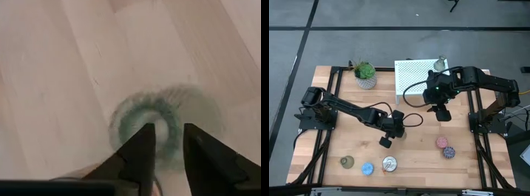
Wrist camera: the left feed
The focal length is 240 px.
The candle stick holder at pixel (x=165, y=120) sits 0.10 meters from the gripper's fingertips.
